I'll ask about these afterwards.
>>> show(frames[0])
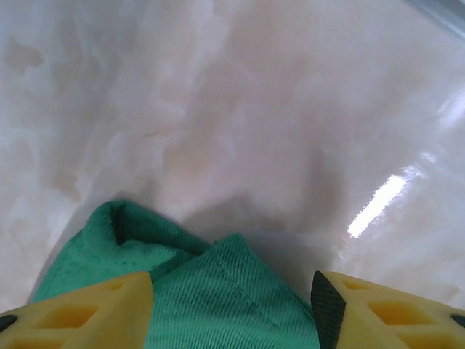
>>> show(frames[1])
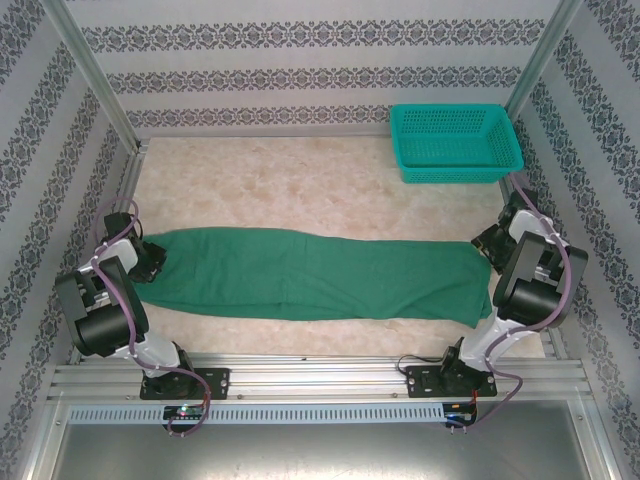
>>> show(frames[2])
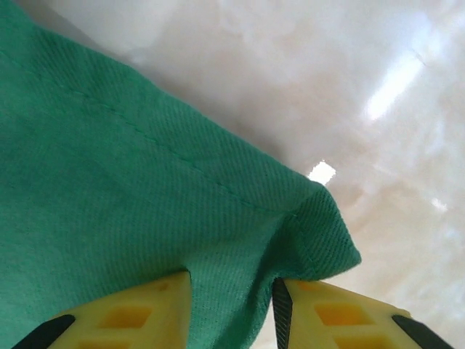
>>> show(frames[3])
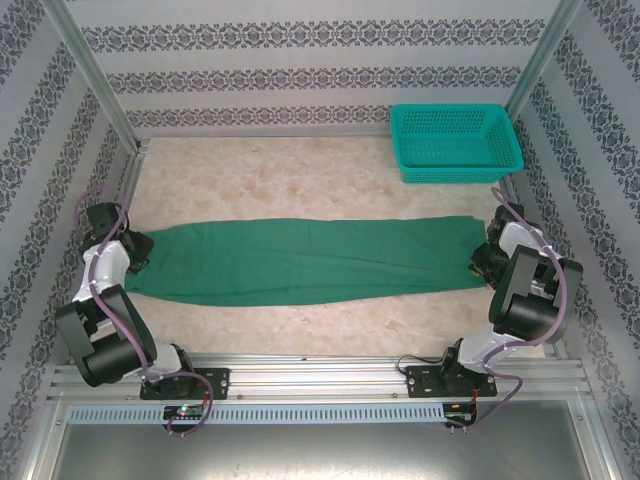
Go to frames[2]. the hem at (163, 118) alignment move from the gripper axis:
20 millimetres left, 52 millimetres up
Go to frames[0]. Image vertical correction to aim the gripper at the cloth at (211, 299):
down
